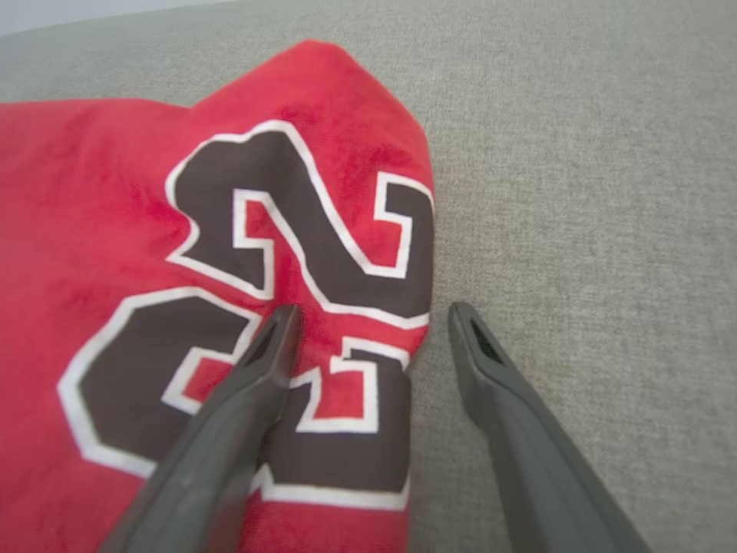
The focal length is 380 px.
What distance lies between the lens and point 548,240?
10.9 cm

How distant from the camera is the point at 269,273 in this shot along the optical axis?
99mm

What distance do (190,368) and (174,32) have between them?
0.896 feet

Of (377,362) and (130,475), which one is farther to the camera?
(377,362)

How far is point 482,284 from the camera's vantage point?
0.345 ft

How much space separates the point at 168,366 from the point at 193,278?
23 mm

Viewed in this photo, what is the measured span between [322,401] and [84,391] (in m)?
0.045

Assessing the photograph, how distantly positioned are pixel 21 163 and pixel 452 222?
13.7 centimetres

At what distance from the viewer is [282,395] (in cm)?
8.5

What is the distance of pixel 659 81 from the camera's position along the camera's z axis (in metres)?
0.143

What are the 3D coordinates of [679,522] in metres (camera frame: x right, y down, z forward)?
(0.064, 0.050, 0.068)

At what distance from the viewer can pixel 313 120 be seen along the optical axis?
0.098 m

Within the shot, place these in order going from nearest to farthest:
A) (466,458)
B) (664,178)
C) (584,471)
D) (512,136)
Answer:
(584,471)
(466,458)
(664,178)
(512,136)

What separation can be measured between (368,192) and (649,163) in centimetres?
9.4

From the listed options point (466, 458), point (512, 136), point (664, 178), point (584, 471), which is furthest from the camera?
point (512, 136)

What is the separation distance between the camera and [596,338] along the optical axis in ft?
0.298

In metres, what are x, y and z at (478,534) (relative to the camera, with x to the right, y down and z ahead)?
(0.023, 0.055, 0.074)

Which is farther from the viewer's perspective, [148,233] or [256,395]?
[148,233]

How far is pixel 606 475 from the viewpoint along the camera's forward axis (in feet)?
0.246

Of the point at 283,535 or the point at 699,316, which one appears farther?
the point at 699,316

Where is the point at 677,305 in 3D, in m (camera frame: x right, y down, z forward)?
(0.080, 0.007, 0.091)

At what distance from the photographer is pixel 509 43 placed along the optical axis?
17.8 cm

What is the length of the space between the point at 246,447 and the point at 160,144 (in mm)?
86
